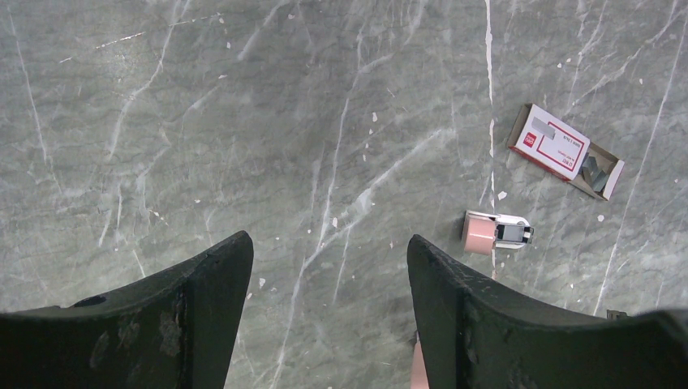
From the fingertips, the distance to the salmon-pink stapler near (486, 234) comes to 4 in.
